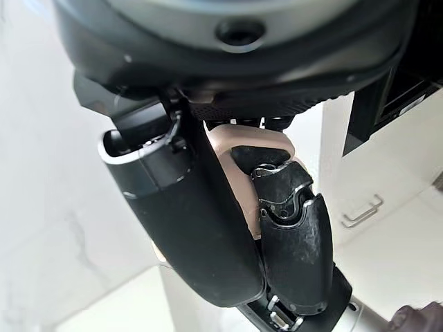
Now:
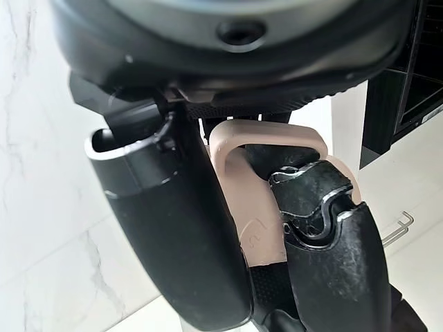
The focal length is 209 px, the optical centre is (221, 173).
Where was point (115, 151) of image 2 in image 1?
moved
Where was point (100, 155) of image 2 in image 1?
moved
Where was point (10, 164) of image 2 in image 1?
out of view
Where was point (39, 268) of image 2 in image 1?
[22, 249]
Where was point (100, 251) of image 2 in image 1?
[85, 231]
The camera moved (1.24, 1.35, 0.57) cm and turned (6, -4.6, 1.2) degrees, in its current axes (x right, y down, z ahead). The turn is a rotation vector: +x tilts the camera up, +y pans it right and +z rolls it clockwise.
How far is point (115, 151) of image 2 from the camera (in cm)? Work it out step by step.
Match in image 1: it moved, so can't triangulate
Depth by eye ≈ 5.6 cm
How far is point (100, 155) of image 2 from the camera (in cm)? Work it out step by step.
Match in image 1: it moved, so can't triangulate
Depth by eye ≈ 5.6 cm
